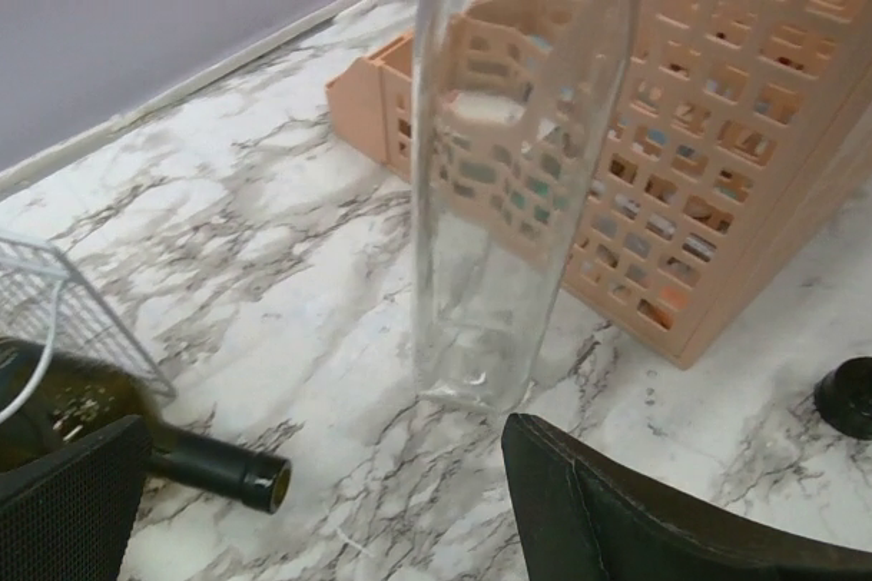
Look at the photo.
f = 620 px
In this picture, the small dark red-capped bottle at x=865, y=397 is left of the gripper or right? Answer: Right, as far as I can tell.
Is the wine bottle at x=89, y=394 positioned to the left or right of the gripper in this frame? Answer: Left, as far as I can tell.
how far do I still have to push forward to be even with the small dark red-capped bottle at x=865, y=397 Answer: The small dark red-capped bottle at x=865, y=397: 10.0 cm.
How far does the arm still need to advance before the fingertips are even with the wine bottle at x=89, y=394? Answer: 10.5 cm.
